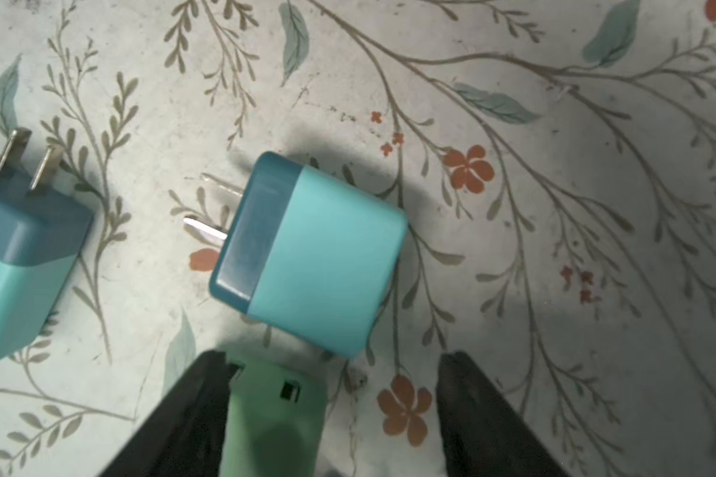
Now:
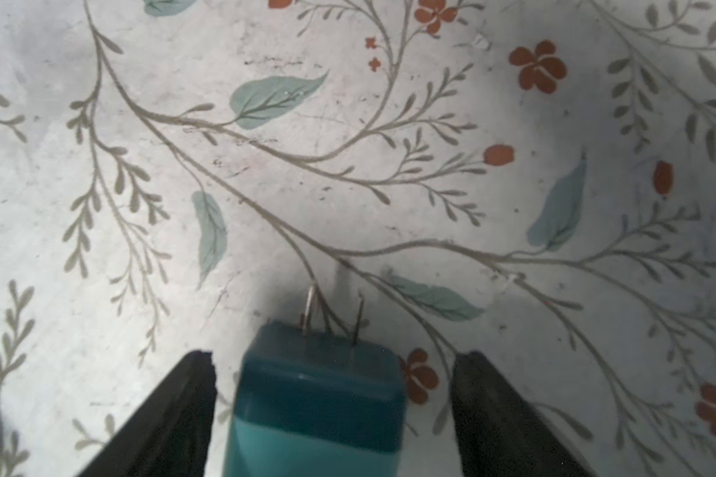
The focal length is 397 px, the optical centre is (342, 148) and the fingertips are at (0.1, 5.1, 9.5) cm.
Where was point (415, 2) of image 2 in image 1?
out of view
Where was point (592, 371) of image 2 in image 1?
[636, 173]
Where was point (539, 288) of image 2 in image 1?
[591, 99]
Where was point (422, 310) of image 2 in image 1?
[482, 113]
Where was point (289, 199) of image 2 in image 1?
[366, 12]
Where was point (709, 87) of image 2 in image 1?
out of view
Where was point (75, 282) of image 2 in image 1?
[173, 75]
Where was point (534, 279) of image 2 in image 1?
[586, 91]
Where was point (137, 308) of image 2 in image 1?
[228, 100]
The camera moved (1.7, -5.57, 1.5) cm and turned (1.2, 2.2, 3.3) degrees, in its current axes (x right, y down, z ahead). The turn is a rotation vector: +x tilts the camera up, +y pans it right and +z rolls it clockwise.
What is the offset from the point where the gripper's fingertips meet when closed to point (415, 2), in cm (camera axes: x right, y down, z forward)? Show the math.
In image 1: out of view, so can't triangulate
Depth ≈ 12.8 cm
Right of the camera ≈ 2.4 cm
Down from the camera ≈ -4.4 cm
From the fingertips = (right, down, depth) - fingertips = (2.4, -4.4, 12.8) - (0.1, 5.1, 9.5) = (2.3, -9.5, 3.3) cm
Is that point where the fingertips would close? no
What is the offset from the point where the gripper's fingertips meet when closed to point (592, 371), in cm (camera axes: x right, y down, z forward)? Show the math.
In image 1: (636, 173)
Lens distortion: small
With the camera's turn undone = (636, 173) rotated by (-1.2, -2.2, -3.3) degrees = (614, 164)
Shift in y = 164 - 371 = -207 px
Pixels from centre = 164 - 148 = 16 px
Depth = (focal length × move down - pixels from centre × move ahead) / shift = (397 × (-5.57) - 16 × 1.5) / (-207) = (-2211.29 - 24) / (-207) = -2235.29 / (-207) = 10.8 cm
Right of the camera ≈ 6.9 cm
Down from the camera ≈ 5.7 cm
From the fingertips = (right, down, depth) - fingertips = (6.9, 5.7, 10.8) - (0.1, 5.1, 9.5) = (6.8, 0.6, 1.3) cm
Is that point where the fingertips would close? no
